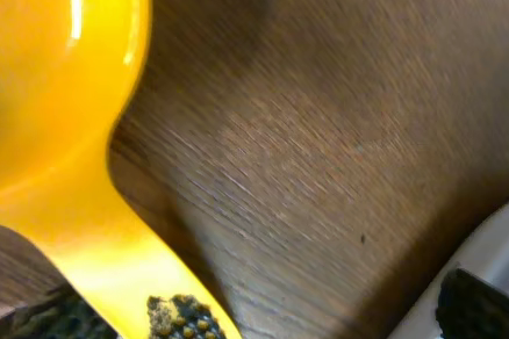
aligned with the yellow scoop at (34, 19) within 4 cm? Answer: no
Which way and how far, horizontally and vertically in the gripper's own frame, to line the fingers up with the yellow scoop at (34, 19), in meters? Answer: left 0.049 m; up 0.064 m
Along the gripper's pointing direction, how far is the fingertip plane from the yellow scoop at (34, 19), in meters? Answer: 0.006 m
